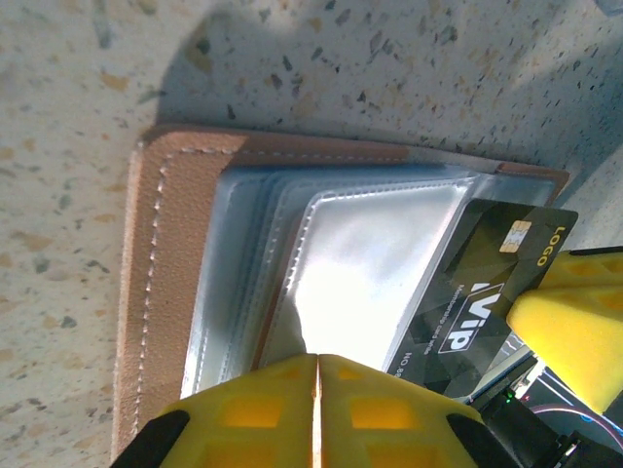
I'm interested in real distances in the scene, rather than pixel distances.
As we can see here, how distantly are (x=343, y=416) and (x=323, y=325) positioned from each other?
0.027 metres

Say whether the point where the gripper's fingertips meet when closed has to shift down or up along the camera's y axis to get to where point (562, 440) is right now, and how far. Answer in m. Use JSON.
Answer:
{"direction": "down", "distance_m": 0.166}

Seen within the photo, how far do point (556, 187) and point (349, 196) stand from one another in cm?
11.6

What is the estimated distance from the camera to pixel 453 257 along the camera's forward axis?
108 mm

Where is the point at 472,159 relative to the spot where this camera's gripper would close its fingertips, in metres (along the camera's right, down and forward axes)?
(0.045, -0.055, 0.015)

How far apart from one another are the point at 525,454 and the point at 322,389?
39.8 cm

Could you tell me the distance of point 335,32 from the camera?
0.203 feet

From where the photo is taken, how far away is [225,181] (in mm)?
58

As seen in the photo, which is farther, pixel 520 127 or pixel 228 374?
pixel 520 127

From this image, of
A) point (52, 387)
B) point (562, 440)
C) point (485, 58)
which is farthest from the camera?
point (562, 440)

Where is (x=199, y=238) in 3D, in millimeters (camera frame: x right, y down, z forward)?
(-18, 1, 62)

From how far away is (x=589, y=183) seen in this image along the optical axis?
20.5 cm

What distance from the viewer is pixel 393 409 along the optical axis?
68 millimetres

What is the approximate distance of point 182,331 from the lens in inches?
2.77

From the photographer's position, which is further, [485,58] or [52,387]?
[485,58]

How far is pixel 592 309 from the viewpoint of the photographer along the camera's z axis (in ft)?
0.397

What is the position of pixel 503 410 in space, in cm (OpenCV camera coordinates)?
(19.7, 18.1, 38.4)

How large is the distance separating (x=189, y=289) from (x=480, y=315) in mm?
106

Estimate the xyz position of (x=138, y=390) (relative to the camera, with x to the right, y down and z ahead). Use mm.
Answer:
(-34, 30, 73)

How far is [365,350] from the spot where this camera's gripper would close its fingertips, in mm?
21

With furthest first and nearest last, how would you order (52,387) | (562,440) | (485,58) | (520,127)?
(562,440) → (520,127) → (485,58) → (52,387)

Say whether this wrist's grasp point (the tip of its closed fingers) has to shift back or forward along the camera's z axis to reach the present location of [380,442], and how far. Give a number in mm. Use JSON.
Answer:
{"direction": "back", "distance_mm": 37}

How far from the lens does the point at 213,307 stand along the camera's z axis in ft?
0.224

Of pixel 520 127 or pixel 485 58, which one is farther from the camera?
pixel 520 127

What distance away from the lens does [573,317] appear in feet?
0.403

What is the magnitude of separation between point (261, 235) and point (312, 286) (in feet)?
0.061

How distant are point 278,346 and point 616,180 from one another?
0.859 feet
